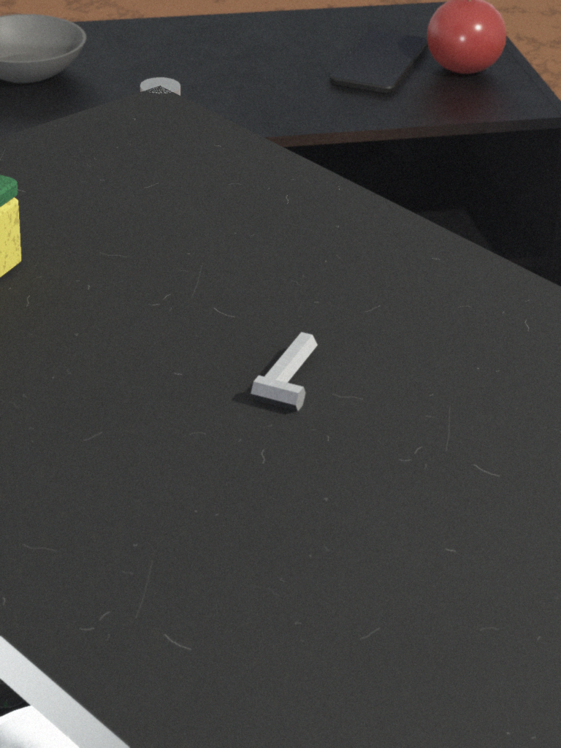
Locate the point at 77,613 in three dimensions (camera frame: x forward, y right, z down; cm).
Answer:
(47.5, -5.2, 6.2)

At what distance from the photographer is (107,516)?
511 mm

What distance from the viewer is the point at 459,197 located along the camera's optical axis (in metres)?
2.038

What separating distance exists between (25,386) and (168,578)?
10.3 centimetres

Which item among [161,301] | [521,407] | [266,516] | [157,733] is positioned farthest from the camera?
[161,301]

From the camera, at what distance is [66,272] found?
2.051 feet

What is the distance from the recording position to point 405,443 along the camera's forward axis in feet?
1.787

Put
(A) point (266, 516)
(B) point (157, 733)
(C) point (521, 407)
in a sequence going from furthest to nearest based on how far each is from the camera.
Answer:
(C) point (521, 407)
(A) point (266, 516)
(B) point (157, 733)

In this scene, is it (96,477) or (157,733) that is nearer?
(157,733)

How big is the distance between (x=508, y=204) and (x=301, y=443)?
4.981 feet

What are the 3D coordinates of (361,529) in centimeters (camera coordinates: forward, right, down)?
(50.9, 2.2, 4.3)

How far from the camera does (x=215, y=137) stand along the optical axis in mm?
717

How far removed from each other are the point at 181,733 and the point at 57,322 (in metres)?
0.194

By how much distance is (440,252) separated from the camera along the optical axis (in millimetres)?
645

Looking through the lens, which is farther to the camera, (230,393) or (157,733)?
(230,393)

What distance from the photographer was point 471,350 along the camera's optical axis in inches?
23.24

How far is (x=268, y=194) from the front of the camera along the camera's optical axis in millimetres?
678

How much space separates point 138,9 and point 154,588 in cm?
382.8

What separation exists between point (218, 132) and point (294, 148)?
55.87 inches

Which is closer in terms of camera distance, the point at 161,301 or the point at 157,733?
the point at 157,733

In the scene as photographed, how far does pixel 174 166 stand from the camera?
695 mm

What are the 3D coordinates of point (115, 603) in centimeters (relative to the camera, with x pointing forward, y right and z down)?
(48.0, -4.3, 5.9)
